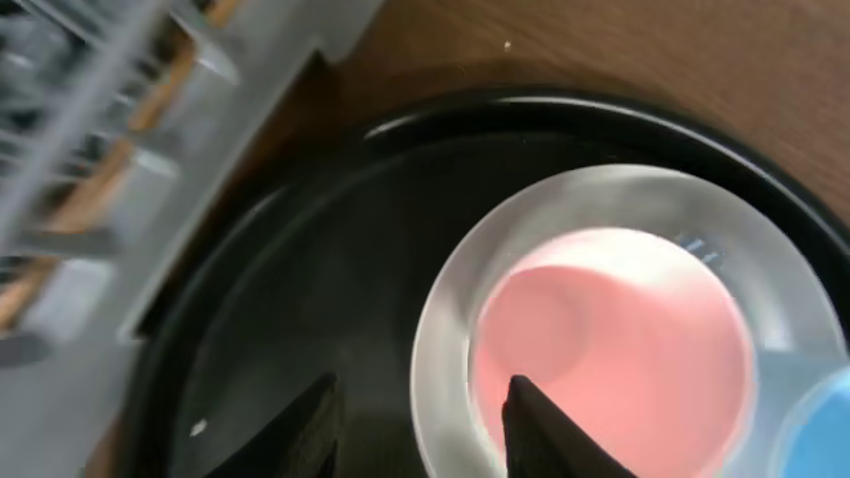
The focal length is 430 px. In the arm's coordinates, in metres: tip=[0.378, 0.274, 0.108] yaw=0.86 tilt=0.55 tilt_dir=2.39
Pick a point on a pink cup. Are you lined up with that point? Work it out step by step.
Pink cup: at (624, 347)
Where the gripper would land: (416, 344)
Gap right in the image ≈ 0.100 m
Gap up in the image ≈ -0.005 m
Image right, in the arm's axes = (cos(yaw), sin(yaw)) = (cos(0.86), sin(0.86)) = (0.652, 0.758)
Image up, in the arm's axes = (-sin(yaw), cos(yaw)) = (-0.758, 0.652)
Move = gap right × image right + gap up × image up = 0.100 × (0.652, 0.758) + (-0.005) × (-0.758, 0.652) = (0.069, 0.073) m
Target = tip + move = (0.378, 0.274) + (0.069, 0.073) = (0.447, 0.347) m
Distance to move = √(0.069² + 0.073²) = 0.100 m
Lined up (within 0.02 m)? 0.100 ≥ 0.02, so no
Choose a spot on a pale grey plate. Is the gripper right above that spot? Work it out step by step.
Pale grey plate: at (452, 319)
Where the gripper would land: (416, 344)
Gap right in the image ≈ 0.017 m
Gap up in the image ≈ 0.009 m
Image right, in the arm's axes = (cos(yaw), sin(yaw)) = (cos(0.86), sin(0.86)) = (0.652, 0.758)
Image up, in the arm's axes = (-sin(yaw), cos(yaw)) = (-0.758, 0.652)
Move = gap right × image right + gap up × image up = 0.017 × (0.652, 0.758) + 0.009 × (-0.758, 0.652) = (0.004, 0.019) m
Target = tip + move = (0.378, 0.274) + (0.004, 0.019) = (0.382, 0.293) m
Distance to move = √(0.004² + 0.019²) = 0.019 m
Lined up (within 0.02 m)? 0.019 < 0.02, so yes
